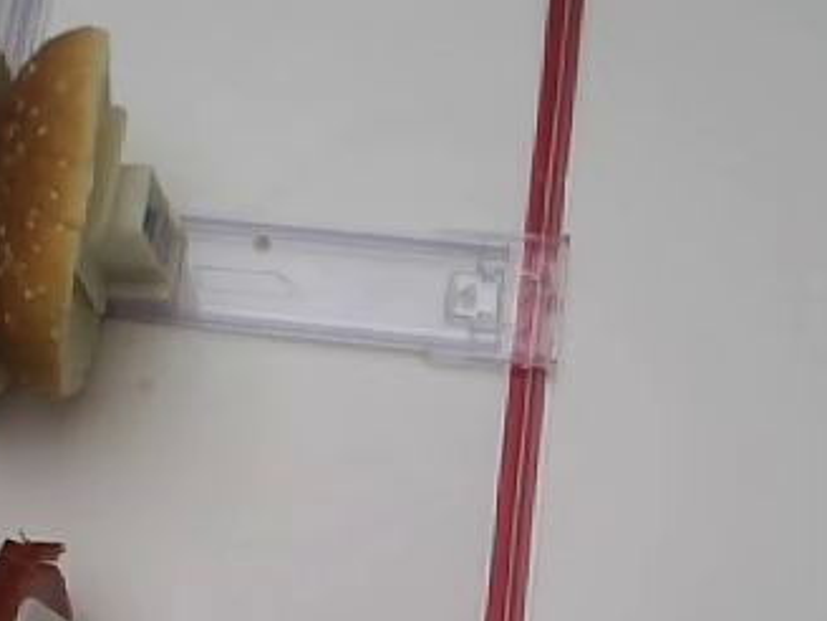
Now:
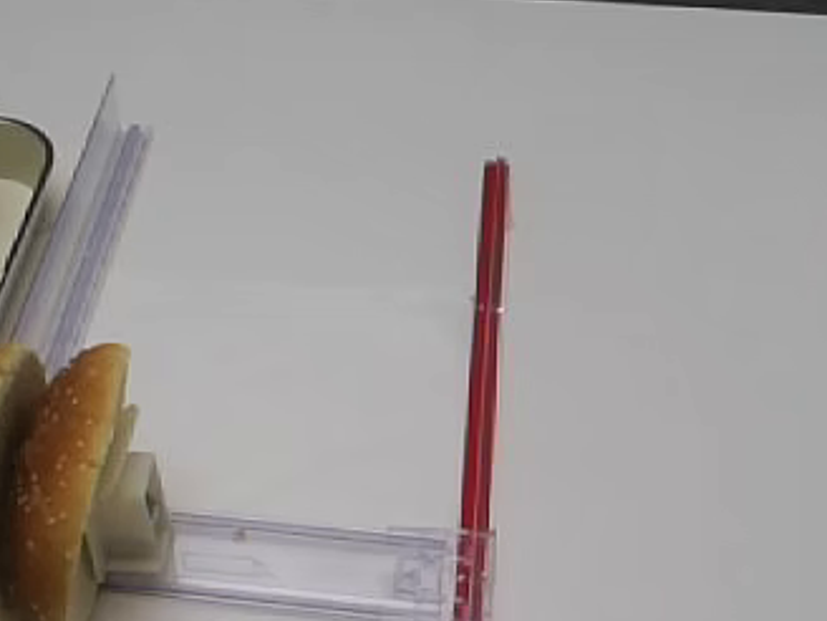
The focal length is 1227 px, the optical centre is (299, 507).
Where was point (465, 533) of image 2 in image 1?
[532, 239]
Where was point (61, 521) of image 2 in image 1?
[41, 295]
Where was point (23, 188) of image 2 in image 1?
out of view
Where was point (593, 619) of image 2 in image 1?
[679, 346]
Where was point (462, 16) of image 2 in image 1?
out of view
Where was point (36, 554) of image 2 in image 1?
[17, 327]
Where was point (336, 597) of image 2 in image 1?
[377, 323]
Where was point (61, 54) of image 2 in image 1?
out of view
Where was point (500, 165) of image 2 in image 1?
out of view
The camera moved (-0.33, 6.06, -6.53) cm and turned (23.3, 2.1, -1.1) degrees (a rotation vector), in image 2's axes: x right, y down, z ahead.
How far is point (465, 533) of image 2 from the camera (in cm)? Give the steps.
Same point in image 1: (532, 239)
Lens distortion: small
With the camera's turn undone = (532, 239) rotated by (-23.3, -2.1, 1.1) degrees = (484, 749)
Disparity in y = 749 − 533 = 216 px
Pixels from centre = 749 − 507 = 242 px
Depth = (focal length × move down − pixels from centre × move ahead) ÷ disparity = (1227 × 6.06 − 242 × (-6.53)) ÷ 216 = (7435.62 − (-1580.26)) ÷ 216 = 9015.88 ÷ 216 = 41.7 cm
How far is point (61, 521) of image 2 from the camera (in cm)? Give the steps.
Same point in image 1: (41, 295)
Lens distortion: small
With the camera's turn undone = (41, 295) rotated by (-23.3, -2.1, 1.1) degrees = (-11, 796)
Disparity in y = 796 − 521 = 275 px
Pixels from centre = 796 − 507 = 289 px
Depth = (focal length × move down − pixels from centre × move ahead) ÷ disparity = (1227 × 6.06 − 289 × (-6.53)) ÷ 275 = (7435.62 − (-1887.17)) ÷ 275 = 9322.79 ÷ 275 = 33.9 cm
